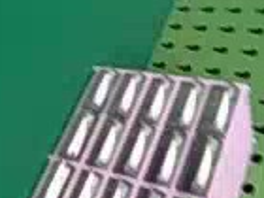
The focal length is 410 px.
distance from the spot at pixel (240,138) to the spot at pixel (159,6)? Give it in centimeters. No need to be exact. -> 36
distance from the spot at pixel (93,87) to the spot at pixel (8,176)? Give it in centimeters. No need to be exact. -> 19
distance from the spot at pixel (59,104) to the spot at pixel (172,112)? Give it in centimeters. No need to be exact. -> 15
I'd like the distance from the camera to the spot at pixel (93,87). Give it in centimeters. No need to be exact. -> 61
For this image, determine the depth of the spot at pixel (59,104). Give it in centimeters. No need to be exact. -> 57
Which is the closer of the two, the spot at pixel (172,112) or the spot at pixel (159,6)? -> spot at pixel (172,112)
